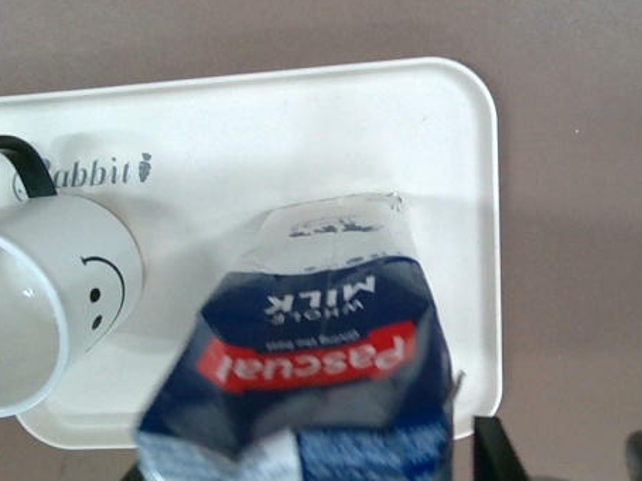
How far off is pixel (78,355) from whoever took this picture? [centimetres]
Pixel (78,355) sits about 26.1 cm away.
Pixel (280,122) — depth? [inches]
Close to 11.4 in.
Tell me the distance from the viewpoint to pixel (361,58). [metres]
0.282 m.
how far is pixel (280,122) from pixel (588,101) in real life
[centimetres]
Somewhere around 16.1 cm.
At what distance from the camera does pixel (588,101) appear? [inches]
Roughly 10.6 in.
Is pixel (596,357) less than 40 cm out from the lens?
yes
